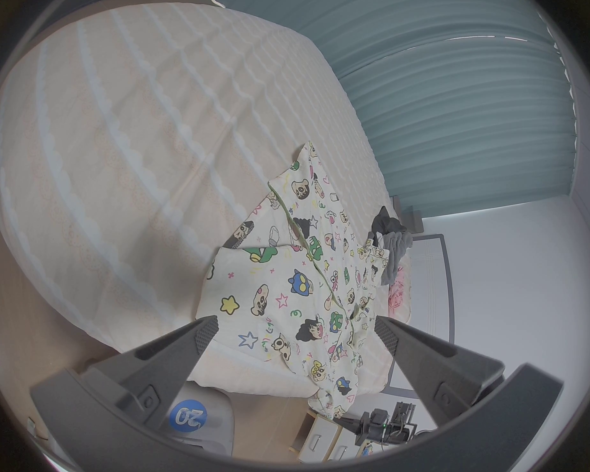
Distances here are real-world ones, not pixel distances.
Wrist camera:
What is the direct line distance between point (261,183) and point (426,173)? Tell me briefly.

The straight-line distance between point (261,183) and point (426,173) is 70.0 inches.

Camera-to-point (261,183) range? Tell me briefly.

From the lens, point (261,183) is about 10.2 inches away.

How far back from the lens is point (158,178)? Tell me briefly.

The camera is separated from point (158,178) by 5.6 inches.

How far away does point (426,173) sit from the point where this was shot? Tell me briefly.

In camera coordinates, point (426,173) has a depth of 51.2 inches.

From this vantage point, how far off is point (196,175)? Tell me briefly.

The depth of point (196,175) is 6.9 inches.

